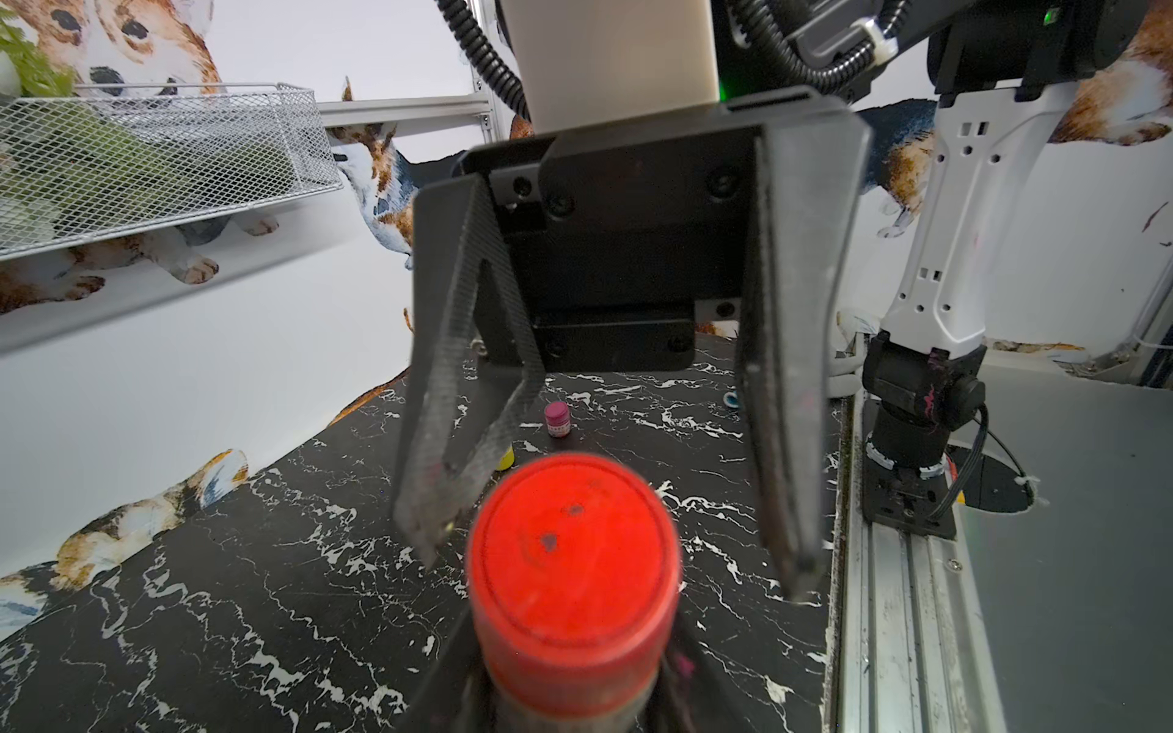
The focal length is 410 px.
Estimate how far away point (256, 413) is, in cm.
60.7
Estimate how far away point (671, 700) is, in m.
0.064
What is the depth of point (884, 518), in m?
0.402
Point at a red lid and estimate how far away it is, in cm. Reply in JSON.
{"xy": [572, 561], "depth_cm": 5.9}
